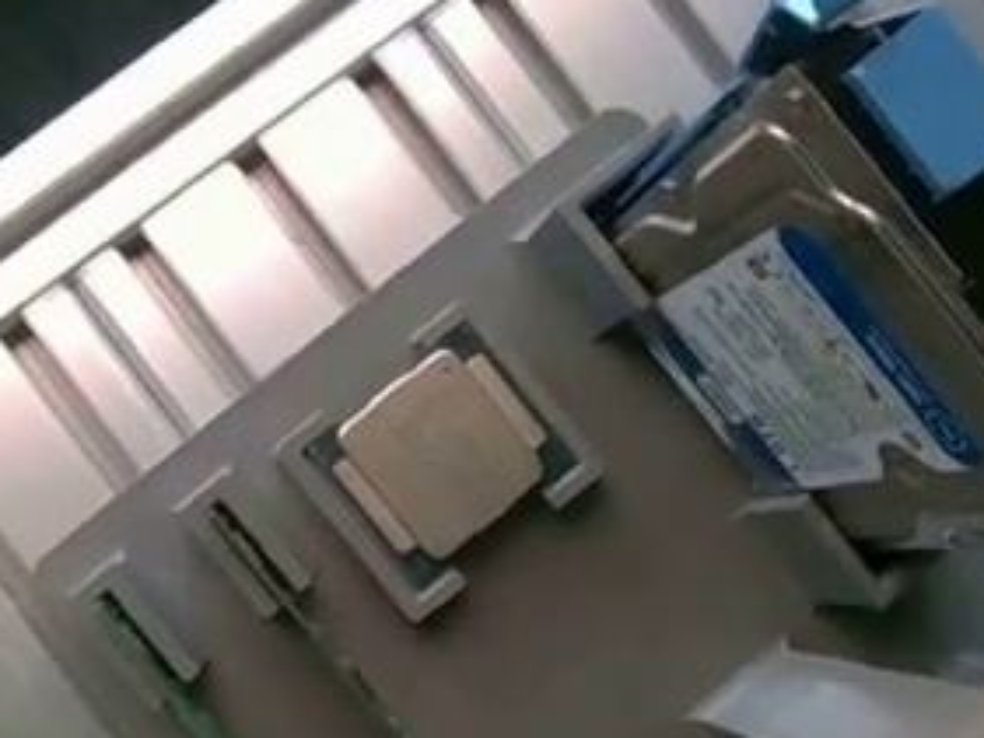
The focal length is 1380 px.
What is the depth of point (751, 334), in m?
0.30
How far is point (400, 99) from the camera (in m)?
0.38
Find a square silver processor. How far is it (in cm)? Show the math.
Location: (439, 456)
Edge pixels: (364, 515), (514, 395)
Span in pixels = √((514 - 364)² + (515 - 395)²) = 192 px
Actual span ≈ 5.0 cm
Depth = focal length · actual span / span in pixels = 1380 · 5.0 / 192 = 35.9 cm
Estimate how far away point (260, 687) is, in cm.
36.5
